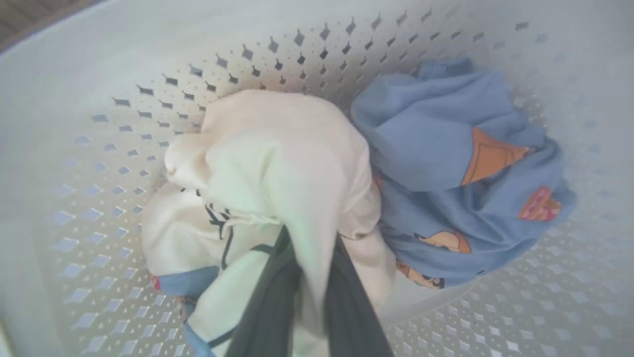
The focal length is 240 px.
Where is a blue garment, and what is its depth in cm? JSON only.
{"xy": [445, 198], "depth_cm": 13.2}
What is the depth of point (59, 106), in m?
0.089
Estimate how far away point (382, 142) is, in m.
0.125
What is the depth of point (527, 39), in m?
0.119
